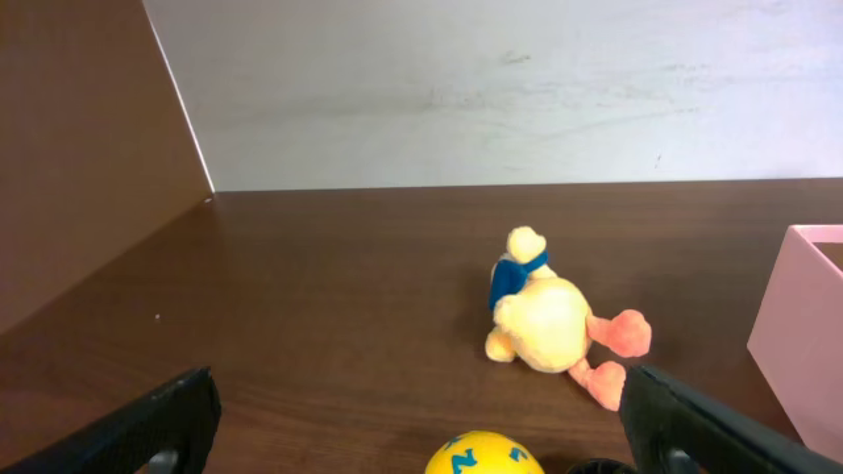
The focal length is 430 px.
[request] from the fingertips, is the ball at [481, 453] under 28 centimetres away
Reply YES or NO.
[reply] YES
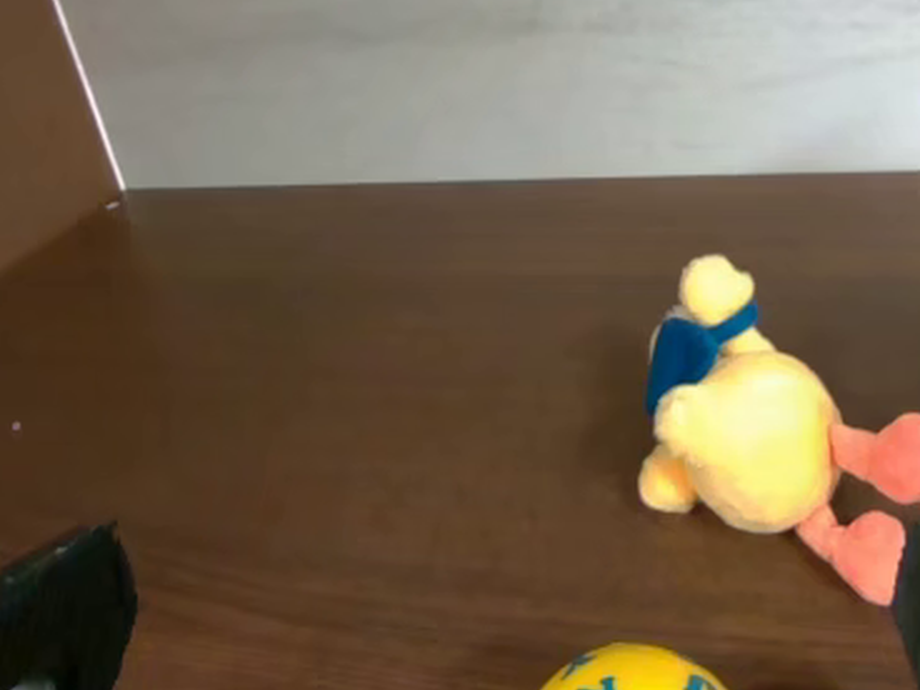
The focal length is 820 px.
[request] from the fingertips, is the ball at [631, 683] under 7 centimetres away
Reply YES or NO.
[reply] NO
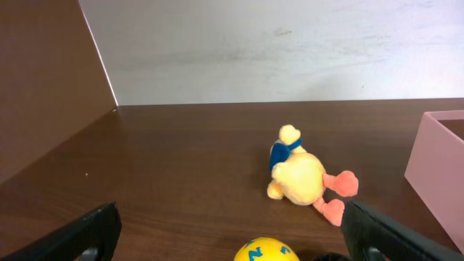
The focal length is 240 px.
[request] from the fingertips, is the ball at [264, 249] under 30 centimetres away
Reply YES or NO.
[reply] YES
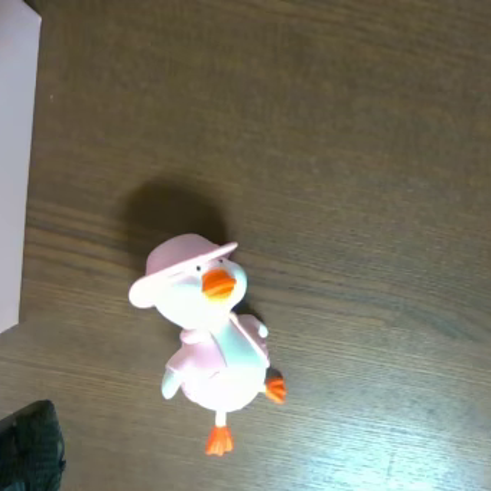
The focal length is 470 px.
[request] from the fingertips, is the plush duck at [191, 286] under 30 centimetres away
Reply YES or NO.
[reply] YES
